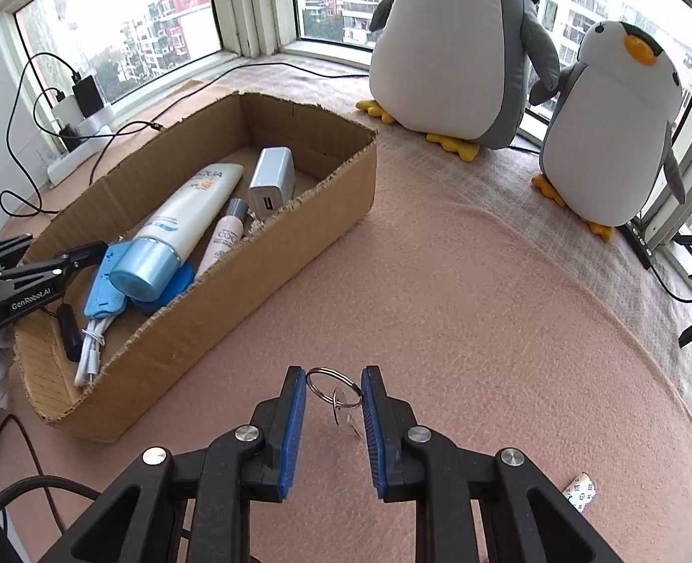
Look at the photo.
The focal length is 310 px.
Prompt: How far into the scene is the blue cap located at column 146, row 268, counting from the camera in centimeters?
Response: 15.1 centimetres

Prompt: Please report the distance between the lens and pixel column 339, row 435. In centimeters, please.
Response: 14.9 centimetres

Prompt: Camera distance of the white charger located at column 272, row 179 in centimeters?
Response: 19.1 centimetres

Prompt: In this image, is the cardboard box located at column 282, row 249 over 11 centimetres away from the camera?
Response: yes

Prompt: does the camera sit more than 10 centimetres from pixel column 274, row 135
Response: yes

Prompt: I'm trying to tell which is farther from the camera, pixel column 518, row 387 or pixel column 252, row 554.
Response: pixel column 518, row 387

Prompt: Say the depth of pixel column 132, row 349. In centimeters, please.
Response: 10.8 centimetres

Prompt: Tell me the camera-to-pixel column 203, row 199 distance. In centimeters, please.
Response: 19.4 centimetres

